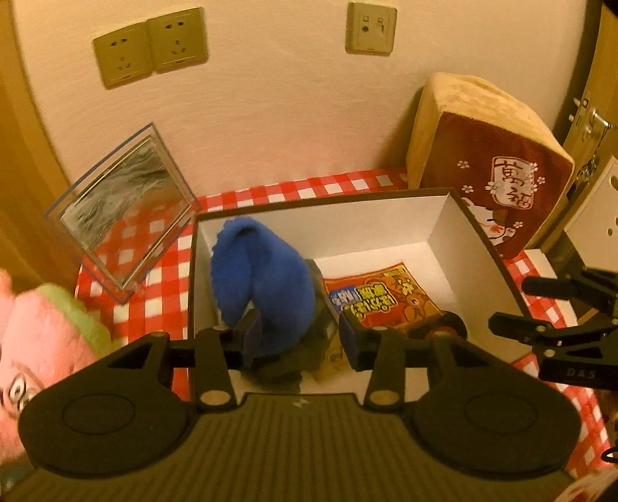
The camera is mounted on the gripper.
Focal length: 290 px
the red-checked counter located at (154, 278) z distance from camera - 39.5 cm
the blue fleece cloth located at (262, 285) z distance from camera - 32.8 cm
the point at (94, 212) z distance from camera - 30.6 cm
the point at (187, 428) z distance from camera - 4.8 cm
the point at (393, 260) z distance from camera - 41.9 cm
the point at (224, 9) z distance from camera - 28.9 cm
